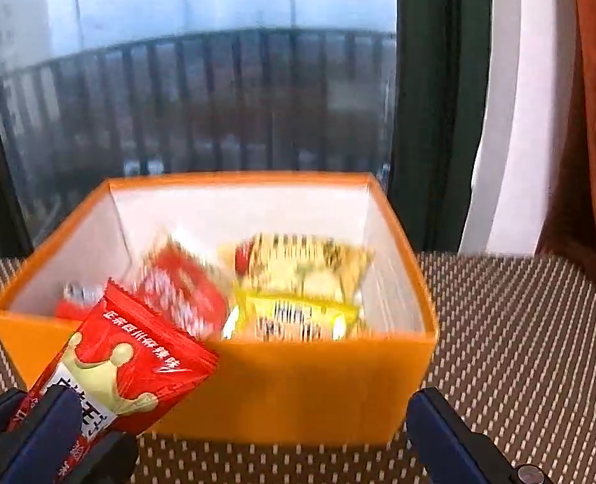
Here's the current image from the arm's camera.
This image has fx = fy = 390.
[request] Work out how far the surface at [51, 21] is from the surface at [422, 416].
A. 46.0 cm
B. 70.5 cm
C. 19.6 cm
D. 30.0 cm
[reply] B
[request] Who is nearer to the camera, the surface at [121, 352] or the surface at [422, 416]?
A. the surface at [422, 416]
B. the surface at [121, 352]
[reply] A
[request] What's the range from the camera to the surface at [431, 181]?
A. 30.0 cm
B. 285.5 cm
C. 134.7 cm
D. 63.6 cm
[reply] D
